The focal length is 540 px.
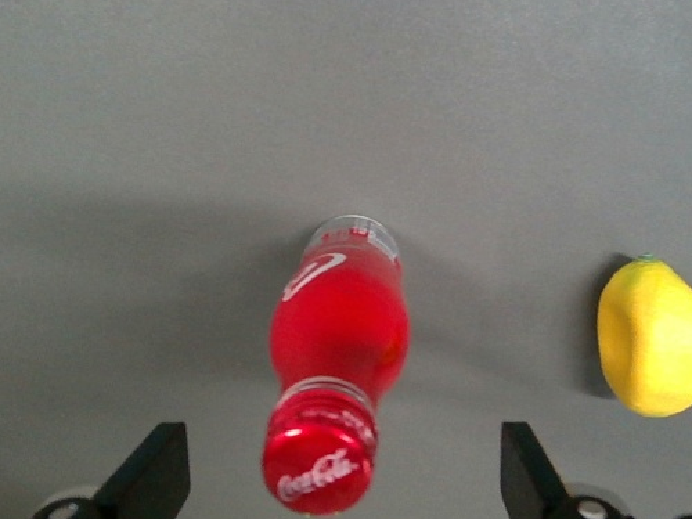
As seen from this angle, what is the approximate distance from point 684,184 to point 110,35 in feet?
1.03

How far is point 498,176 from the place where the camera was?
283 mm

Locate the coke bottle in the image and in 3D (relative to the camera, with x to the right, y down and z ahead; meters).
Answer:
[334, 357], at (-0.003, 0.027, 0.148)

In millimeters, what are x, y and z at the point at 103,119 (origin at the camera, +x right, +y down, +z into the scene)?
(-128, -74, 284)

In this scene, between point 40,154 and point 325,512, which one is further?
point 40,154

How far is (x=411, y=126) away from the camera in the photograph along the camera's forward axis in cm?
27.8

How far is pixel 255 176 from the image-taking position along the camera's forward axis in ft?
0.95

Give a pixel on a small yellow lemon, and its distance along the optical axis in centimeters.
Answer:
(652, 337), 25.4 centimeters

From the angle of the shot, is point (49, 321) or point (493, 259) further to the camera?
point (49, 321)

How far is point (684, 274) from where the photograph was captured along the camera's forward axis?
292 millimetres

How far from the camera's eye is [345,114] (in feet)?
0.91

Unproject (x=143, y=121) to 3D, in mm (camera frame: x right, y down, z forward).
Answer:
(-106, -73, 283)

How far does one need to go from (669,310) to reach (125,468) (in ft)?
0.81

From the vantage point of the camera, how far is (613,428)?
0.32 meters

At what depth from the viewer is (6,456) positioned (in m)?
0.34

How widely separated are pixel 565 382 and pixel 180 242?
0.24 m

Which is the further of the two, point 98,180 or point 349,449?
point 98,180

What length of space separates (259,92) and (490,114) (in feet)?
0.40

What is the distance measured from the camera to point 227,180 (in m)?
0.29
